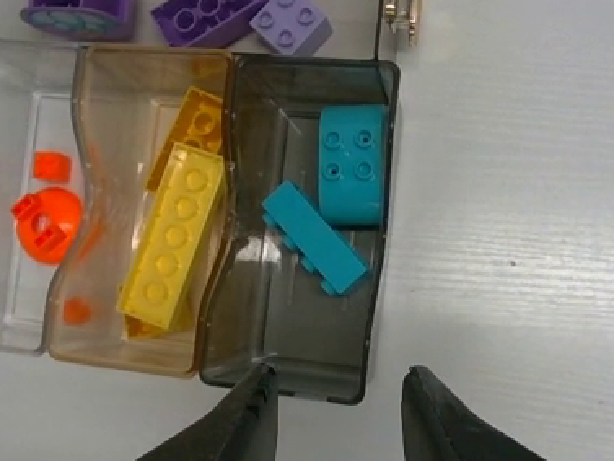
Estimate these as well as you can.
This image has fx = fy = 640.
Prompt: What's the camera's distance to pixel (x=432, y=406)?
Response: 0.111 metres.

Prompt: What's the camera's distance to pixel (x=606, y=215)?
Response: 0.329 metres.

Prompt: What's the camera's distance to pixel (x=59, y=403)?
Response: 0.386 metres.

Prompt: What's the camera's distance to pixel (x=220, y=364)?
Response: 0.317 metres.

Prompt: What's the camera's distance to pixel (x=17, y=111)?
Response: 0.404 metres.

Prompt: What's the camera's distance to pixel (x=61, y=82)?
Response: 0.395 metres.

